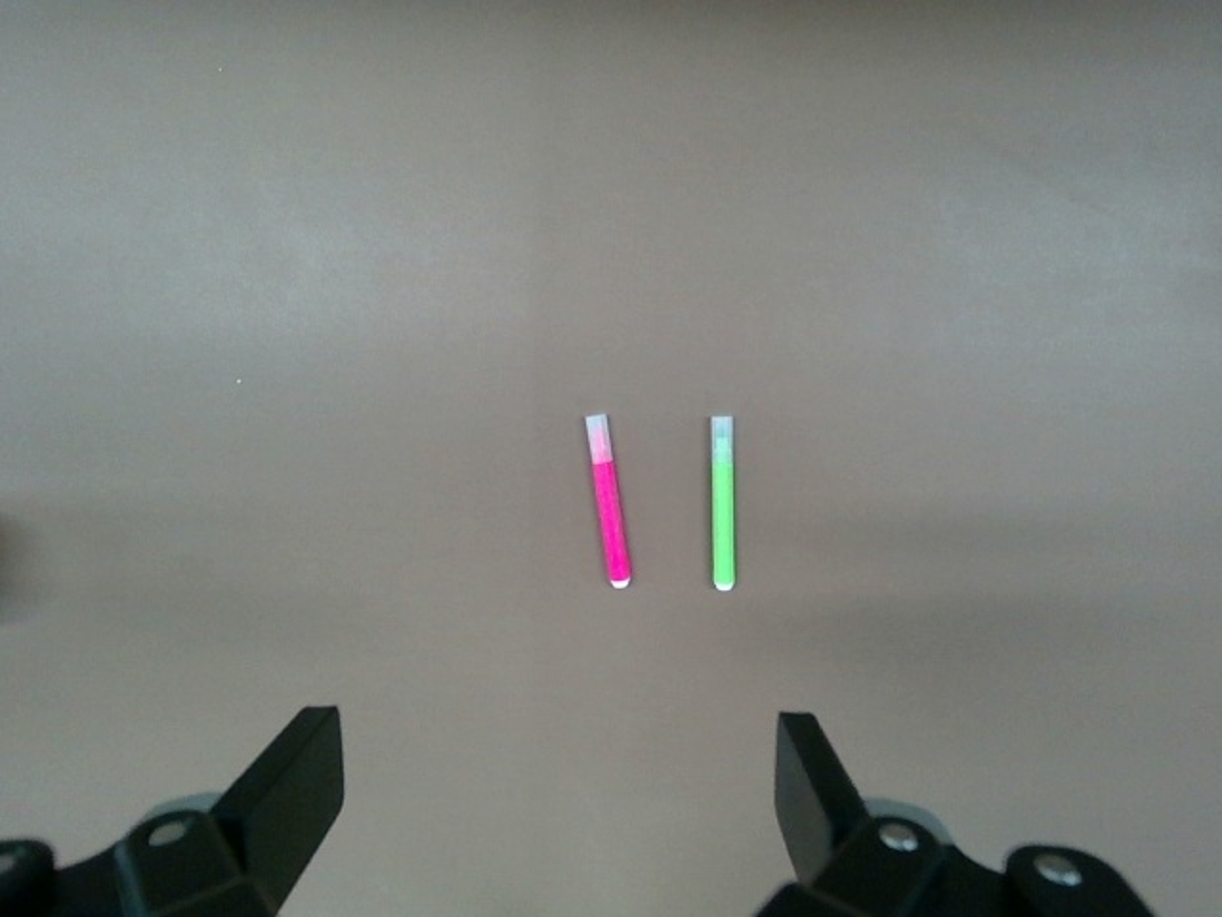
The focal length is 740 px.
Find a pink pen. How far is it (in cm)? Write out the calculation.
Location: (596, 425)
Edge pixels: (595, 414), (621, 586)
Size in pixels = √((621 - 595)² + (586 - 414)²) = 174 px
True size ≈ 13.2 cm
Distance = focal length · true size / size in pixels = 740 · 13.2 / 174 = 56.1 cm
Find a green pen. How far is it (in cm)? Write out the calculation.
Location: (718, 425)
Edge pixels: (722, 417), (722, 589)
Size in pixels = 589 - 417 = 172 px
True size ≈ 13.0 cm
Distance = focal length · true size / size in pixels = 740 · 13.0 / 172 = 55.9 cm
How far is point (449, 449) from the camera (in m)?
0.56
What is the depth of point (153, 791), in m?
0.60
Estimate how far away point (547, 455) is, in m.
0.56
